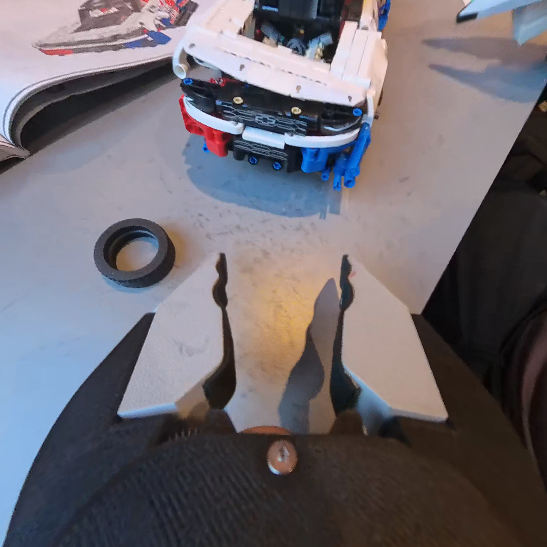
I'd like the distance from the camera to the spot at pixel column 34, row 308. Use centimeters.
15.6 cm

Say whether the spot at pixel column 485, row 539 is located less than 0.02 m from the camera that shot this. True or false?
False

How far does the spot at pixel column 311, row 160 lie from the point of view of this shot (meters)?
0.150 m

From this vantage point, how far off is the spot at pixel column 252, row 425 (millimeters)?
137 mm

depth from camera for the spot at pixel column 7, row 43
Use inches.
8.4 in

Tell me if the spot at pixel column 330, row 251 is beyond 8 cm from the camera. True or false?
True

